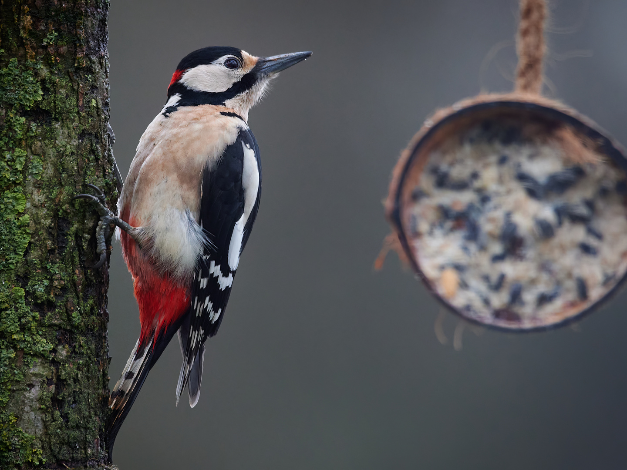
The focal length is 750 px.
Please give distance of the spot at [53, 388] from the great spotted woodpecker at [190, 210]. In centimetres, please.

10.1 centimetres.

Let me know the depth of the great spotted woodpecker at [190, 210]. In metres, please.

0.357 metres.

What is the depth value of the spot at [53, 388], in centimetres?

31.1 centimetres.

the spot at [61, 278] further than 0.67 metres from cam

No.

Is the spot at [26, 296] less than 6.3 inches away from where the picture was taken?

No.

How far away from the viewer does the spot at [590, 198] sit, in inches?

18.0 inches.

